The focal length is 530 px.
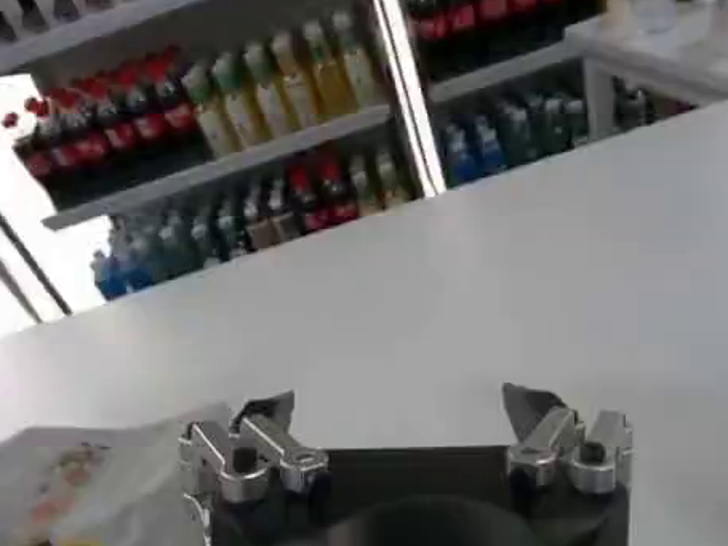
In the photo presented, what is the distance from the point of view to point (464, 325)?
1.203ft

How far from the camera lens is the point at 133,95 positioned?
1233 mm

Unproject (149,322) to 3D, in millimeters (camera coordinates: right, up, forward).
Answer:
(-210, -49, 526)

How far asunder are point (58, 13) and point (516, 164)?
1.076m

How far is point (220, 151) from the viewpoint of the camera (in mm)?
1281

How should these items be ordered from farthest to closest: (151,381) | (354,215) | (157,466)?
(354,215) → (151,381) → (157,466)

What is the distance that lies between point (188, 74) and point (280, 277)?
0.928m

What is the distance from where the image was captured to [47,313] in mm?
2177

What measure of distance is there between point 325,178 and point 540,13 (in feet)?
2.020

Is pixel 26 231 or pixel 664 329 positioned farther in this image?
pixel 26 231

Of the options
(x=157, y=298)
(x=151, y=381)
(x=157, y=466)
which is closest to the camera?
(x=157, y=466)

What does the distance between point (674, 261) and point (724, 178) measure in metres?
0.127

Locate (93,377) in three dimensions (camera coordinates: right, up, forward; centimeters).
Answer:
(-23.8, -9.2, 47.3)

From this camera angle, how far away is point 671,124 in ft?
1.757

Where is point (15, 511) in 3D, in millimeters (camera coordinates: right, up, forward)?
(-232, -159, 355)

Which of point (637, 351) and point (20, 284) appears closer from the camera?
point (637, 351)

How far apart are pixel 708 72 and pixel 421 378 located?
579 mm

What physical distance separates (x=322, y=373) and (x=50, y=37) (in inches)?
45.68

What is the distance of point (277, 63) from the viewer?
1.237 m

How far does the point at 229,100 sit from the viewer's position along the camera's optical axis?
1.233 m

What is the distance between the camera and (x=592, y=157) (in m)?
0.528

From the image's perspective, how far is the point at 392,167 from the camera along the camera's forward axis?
4.344ft

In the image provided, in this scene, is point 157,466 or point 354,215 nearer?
point 157,466
